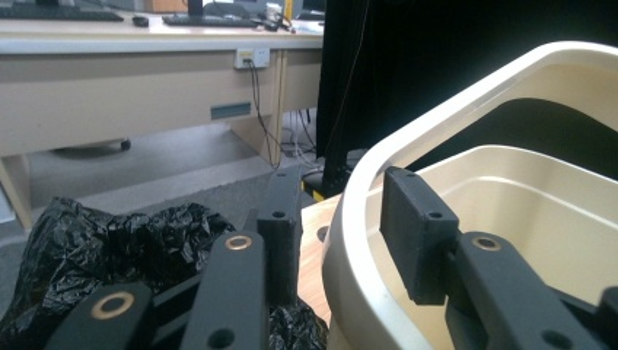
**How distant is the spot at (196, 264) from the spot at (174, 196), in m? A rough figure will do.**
1.37 metres

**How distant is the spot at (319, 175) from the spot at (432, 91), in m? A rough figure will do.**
0.69 metres

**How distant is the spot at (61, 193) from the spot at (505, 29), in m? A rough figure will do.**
1.90 metres

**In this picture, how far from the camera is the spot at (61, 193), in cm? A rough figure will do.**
143 centimetres

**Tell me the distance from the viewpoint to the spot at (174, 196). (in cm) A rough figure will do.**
151 centimetres

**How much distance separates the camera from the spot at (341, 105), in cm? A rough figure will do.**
151 centimetres

